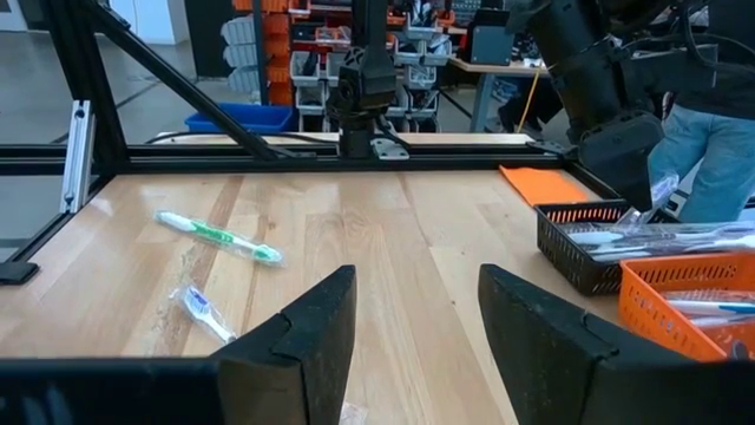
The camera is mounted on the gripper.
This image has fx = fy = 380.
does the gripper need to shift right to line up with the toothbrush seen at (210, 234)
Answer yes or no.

No

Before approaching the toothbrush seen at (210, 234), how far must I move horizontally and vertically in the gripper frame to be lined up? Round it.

The gripper should go 20 centimeters left and 12 centimeters down.

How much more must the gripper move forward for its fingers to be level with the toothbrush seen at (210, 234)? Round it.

Around 30 centimeters to go.

